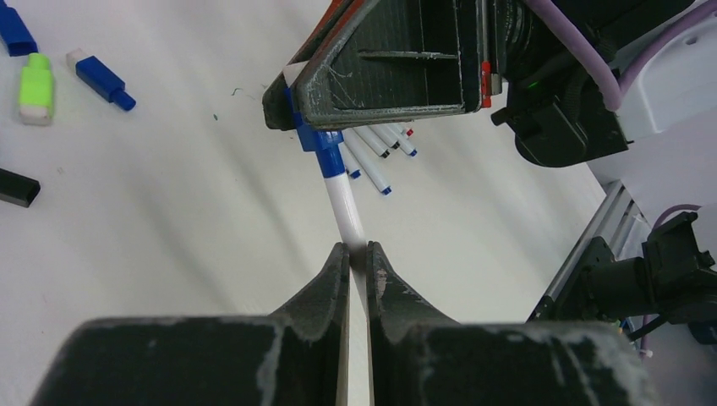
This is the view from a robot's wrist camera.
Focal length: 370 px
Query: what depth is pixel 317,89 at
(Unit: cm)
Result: 12.0 cm
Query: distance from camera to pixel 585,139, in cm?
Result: 23.8 cm
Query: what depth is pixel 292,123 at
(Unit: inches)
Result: 5.0 in
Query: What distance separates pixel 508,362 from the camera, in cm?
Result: 3.2 cm
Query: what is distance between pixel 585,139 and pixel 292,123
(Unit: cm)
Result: 20.4 cm
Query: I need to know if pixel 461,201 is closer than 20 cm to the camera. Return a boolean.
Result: false
